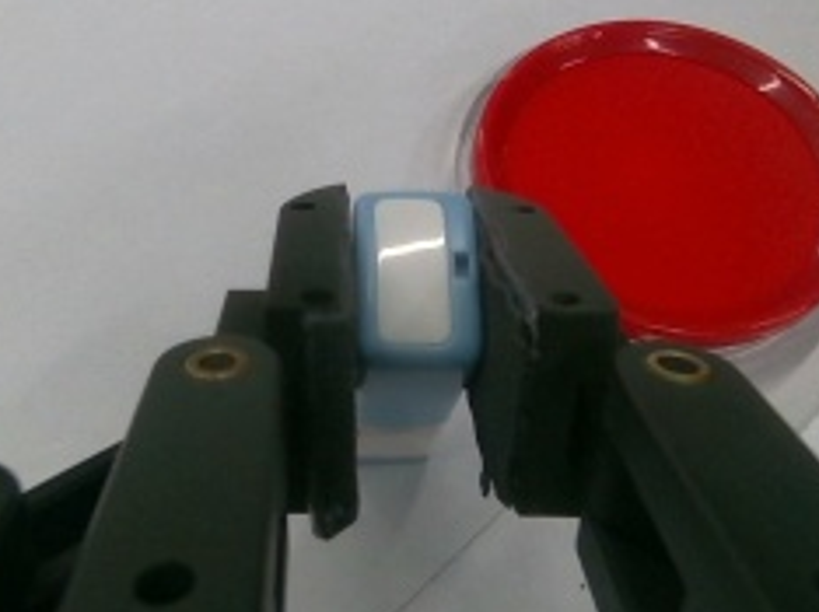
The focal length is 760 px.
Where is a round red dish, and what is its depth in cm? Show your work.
Location: (670, 173)
Edges: (551, 40), (818, 307)
Size in the image = sqrt((818 - 551)^2 + (307 - 40)^2) = 378 px
True size ≈ 7.4 cm
Depth = focal length * true size / size in the image = 760 * 7.4 / 378 = 14.9 cm
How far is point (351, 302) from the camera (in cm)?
8.7
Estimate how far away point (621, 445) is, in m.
0.08
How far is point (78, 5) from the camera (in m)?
0.19
